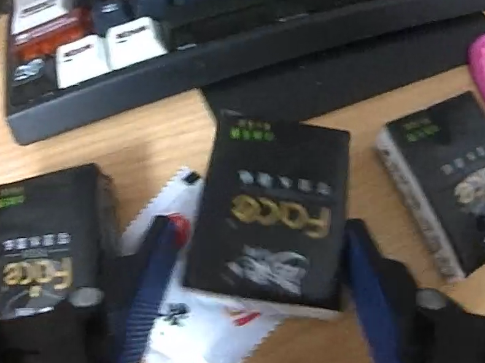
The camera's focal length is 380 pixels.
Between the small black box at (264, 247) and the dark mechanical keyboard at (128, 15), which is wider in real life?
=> the dark mechanical keyboard
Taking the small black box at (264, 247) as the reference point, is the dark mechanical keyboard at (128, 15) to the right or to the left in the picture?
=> left
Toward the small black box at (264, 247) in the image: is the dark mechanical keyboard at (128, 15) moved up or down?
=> down
